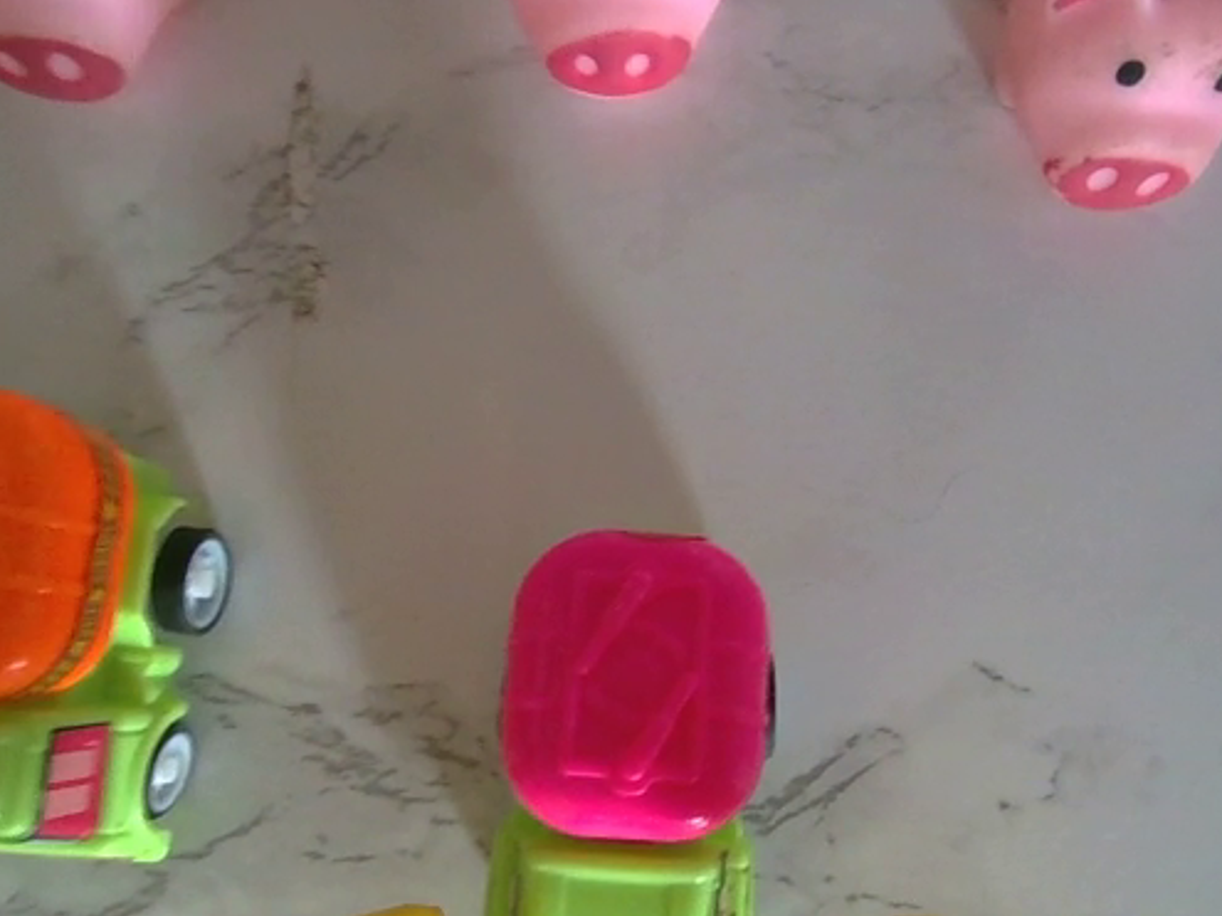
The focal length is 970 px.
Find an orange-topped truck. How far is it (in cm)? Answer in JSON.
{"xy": [38, 556], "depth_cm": 8.7}
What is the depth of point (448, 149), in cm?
12.8
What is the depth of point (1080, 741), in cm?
12.3
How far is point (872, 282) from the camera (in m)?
0.128
